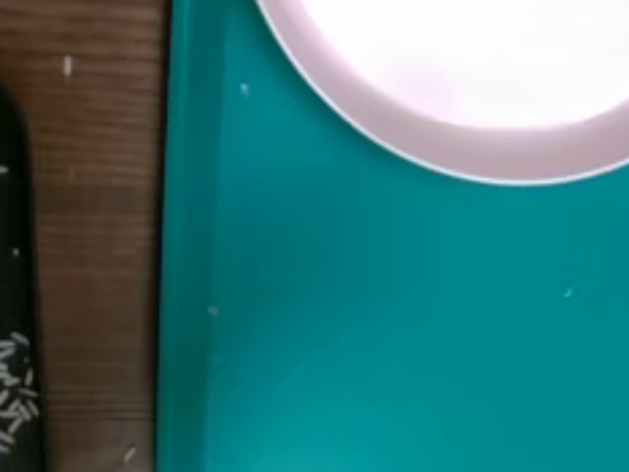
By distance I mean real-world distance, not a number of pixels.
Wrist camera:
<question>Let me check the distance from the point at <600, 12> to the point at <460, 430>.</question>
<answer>15.3 centimeters</answer>
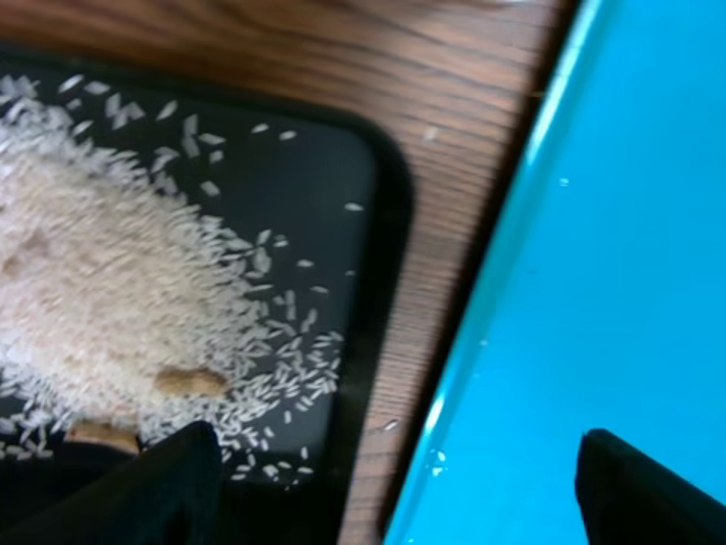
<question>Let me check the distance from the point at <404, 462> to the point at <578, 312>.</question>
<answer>10.8 centimeters</answer>
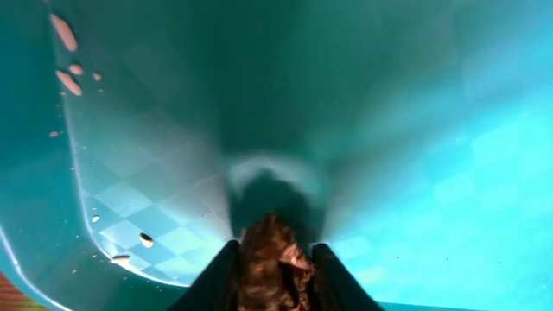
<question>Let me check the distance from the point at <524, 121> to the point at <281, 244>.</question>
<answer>7.5 centimeters</answer>
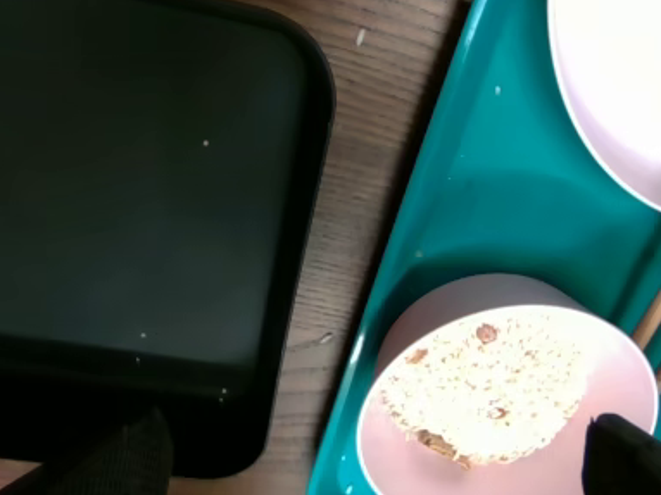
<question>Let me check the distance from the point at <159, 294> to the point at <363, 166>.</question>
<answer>10.2 centimeters</answer>
